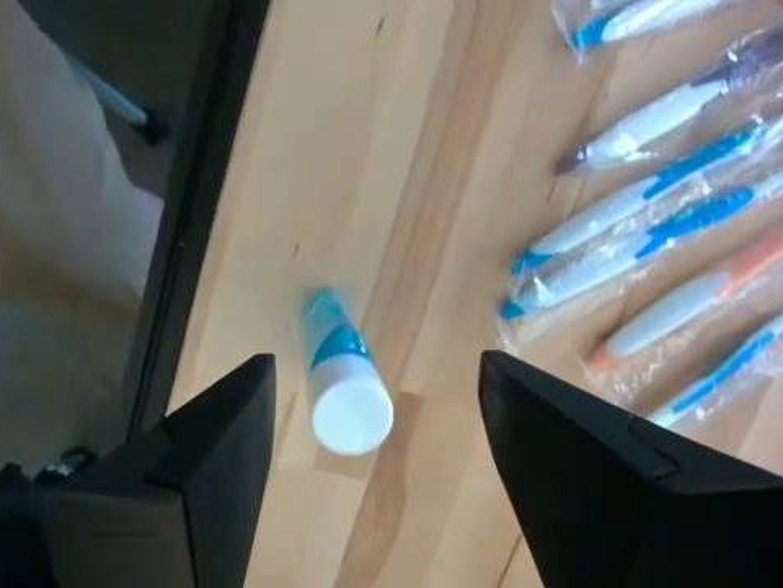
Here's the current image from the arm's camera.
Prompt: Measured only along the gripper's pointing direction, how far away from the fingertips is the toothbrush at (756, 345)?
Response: Roughly 12.5 cm.

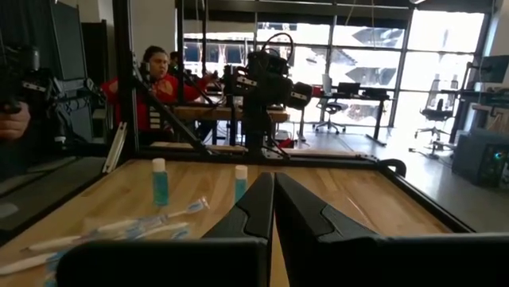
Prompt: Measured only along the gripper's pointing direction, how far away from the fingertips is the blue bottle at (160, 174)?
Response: Roughly 34.2 cm.

